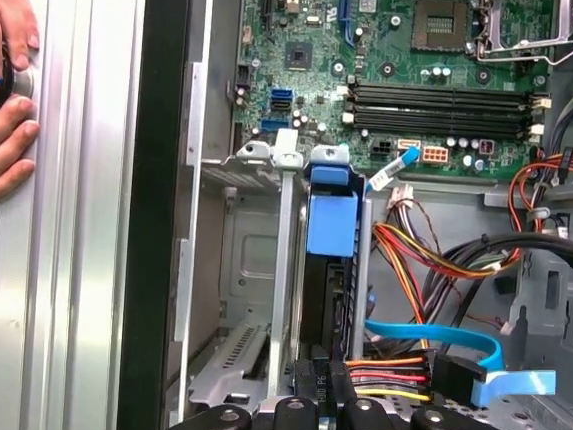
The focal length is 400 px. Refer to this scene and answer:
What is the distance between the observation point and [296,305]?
188 mm

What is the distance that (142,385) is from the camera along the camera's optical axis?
0.551 feet

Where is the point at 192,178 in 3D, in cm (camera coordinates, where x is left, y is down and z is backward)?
(4.1, -1.6, -17.5)

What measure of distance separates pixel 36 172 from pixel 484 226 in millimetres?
394

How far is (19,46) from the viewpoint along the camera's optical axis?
342mm

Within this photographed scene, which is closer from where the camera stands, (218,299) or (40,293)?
(218,299)

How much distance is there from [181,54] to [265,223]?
0.187 metres

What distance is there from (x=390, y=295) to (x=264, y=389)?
0.160m

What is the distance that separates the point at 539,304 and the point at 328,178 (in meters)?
0.197

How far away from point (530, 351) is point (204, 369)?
0.253 m

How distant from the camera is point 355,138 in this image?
1.046ft

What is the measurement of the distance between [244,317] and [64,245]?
17.6 centimetres

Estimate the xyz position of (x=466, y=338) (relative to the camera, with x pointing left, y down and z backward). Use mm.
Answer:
(-90, 62, -193)

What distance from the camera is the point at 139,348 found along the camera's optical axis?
0.552 feet

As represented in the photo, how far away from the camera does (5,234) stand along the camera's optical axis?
14.25 inches

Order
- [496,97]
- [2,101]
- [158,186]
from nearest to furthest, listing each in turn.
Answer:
1. [158,186]
2. [496,97]
3. [2,101]

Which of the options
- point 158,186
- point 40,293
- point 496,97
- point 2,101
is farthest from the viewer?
point 40,293

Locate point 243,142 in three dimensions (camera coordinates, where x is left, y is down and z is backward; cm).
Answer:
(3.5, -5.9, -32.7)

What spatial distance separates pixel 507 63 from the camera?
311 millimetres

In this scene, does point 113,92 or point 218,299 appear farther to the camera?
point 113,92

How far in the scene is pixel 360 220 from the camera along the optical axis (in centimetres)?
18.9

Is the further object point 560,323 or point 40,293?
point 40,293

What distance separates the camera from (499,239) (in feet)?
0.867
